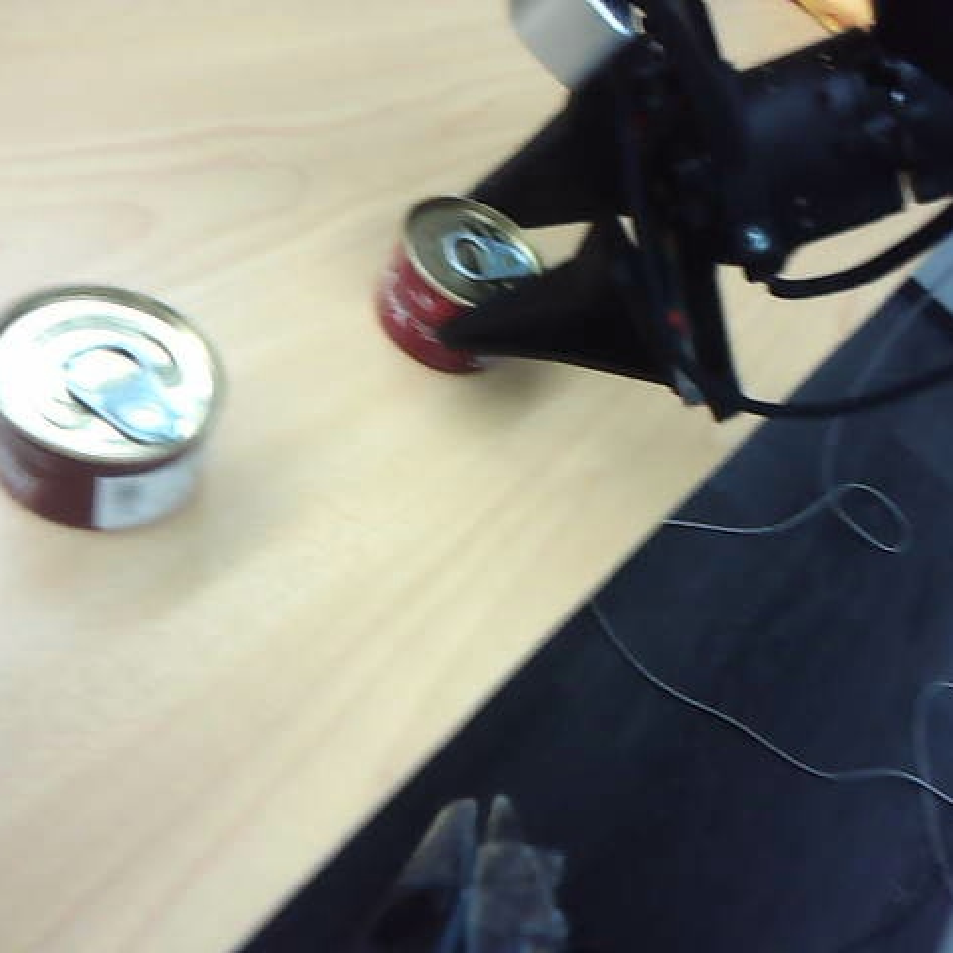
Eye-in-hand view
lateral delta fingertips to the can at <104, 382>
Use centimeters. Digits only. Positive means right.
-10.9

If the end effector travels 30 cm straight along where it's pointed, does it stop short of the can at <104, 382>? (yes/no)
no

